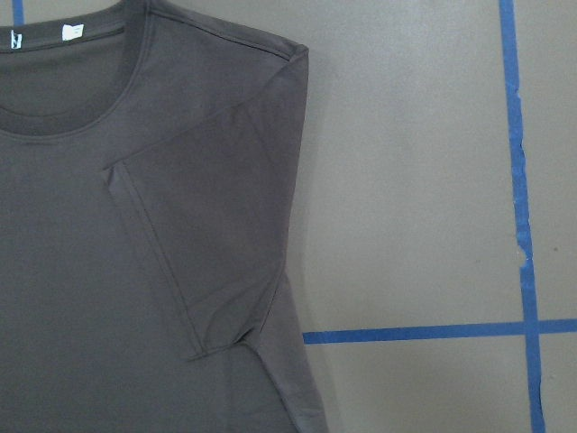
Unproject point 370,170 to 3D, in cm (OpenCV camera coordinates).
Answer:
(6.3, -3.5, 32.6)

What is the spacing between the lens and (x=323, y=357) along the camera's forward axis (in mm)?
332

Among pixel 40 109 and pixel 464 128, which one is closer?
pixel 464 128

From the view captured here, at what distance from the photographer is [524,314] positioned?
0.311 metres

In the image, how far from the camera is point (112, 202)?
0.355 m

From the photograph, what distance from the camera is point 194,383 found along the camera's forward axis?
34.4 centimetres

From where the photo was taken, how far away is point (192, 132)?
13.55 inches

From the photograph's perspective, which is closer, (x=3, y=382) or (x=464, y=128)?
(x=464, y=128)

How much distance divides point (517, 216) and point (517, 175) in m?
0.030

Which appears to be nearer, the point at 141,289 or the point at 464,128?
the point at 464,128

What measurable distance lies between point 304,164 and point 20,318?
0.283 metres

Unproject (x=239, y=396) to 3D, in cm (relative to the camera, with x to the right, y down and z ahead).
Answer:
(-4.1, 14.8, 34.0)

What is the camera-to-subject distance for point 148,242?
0.349 m

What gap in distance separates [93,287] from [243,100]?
203mm

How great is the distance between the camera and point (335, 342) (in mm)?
331

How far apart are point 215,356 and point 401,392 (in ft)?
0.494

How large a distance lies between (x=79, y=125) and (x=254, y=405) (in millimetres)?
277

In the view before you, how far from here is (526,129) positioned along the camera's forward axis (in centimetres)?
30.9

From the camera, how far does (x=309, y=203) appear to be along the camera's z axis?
333 millimetres

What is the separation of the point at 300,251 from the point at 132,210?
14.6 cm

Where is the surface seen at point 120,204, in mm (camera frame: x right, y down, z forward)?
(-143, -9, 353)
